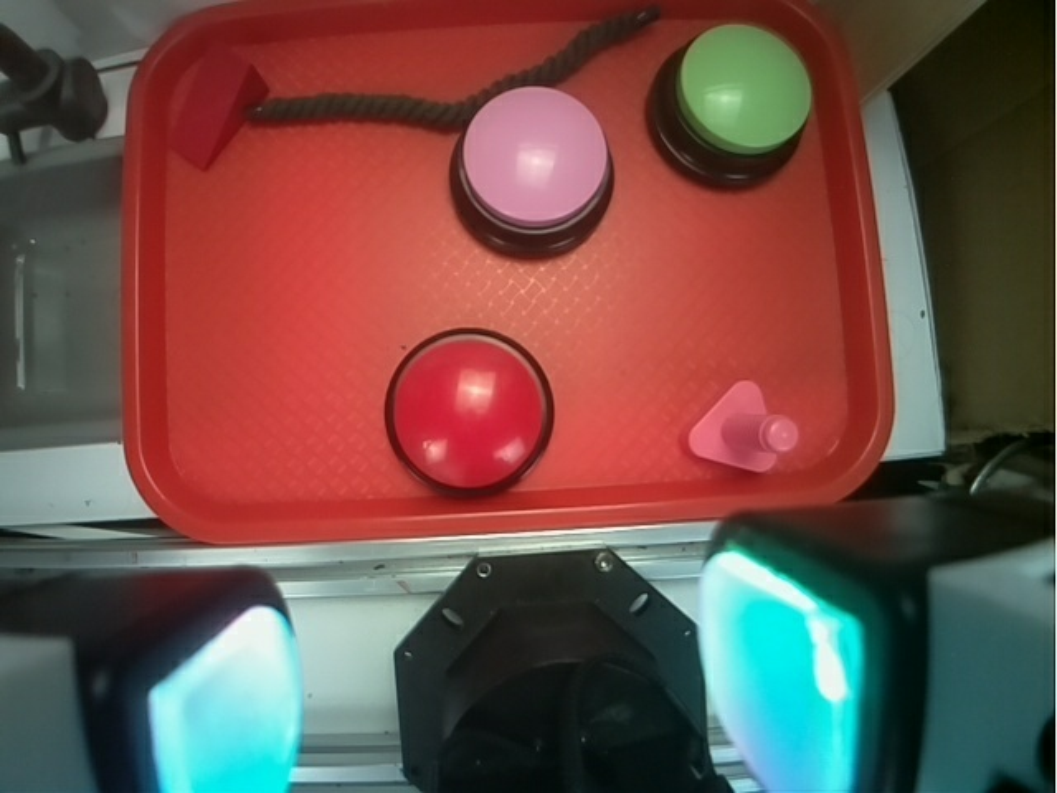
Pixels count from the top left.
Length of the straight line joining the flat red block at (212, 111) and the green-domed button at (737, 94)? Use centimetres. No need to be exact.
28
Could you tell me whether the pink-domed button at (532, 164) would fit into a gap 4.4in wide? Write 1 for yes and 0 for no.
1
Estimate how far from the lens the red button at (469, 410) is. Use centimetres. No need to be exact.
25
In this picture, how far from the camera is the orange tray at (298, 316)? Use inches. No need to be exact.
11
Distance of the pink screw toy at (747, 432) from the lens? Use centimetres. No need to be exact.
26
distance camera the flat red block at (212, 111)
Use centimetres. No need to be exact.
29
